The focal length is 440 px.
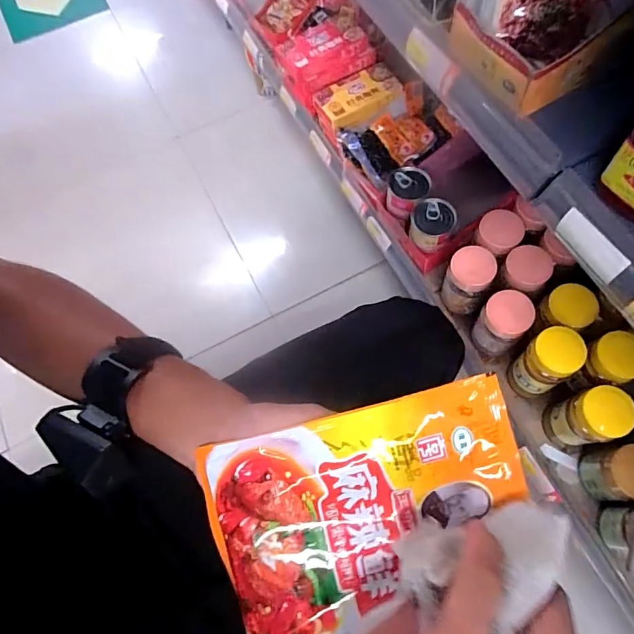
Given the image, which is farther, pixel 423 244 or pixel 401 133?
pixel 401 133

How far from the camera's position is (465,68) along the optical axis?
1.621 feet

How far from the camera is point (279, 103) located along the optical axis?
1.346 m

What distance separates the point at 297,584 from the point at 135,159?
4.603ft

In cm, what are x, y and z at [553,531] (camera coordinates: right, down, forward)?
(11.6, 10.5, 19.4)

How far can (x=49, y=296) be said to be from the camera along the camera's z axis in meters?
0.341

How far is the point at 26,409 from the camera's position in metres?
0.877

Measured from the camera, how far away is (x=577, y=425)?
0.566m

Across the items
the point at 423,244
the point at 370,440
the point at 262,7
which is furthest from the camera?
the point at 262,7

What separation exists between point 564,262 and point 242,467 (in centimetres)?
62.6

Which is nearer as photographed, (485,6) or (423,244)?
(485,6)

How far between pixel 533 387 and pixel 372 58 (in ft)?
2.311

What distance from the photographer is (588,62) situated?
43.6 cm

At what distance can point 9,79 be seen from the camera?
1635 mm

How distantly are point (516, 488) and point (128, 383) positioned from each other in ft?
0.835

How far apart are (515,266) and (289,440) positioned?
0.550 m

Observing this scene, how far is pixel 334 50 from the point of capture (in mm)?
858

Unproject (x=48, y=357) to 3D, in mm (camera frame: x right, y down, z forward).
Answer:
(-191, 31, 337)

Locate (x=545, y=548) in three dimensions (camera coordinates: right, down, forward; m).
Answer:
(0.108, 0.109, 0.187)

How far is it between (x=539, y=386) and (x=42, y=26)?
75.33 inches

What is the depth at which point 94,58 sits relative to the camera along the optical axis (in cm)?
161.6

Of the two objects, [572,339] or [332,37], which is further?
[332,37]

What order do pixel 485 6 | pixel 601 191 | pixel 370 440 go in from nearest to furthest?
pixel 370 440
pixel 601 191
pixel 485 6
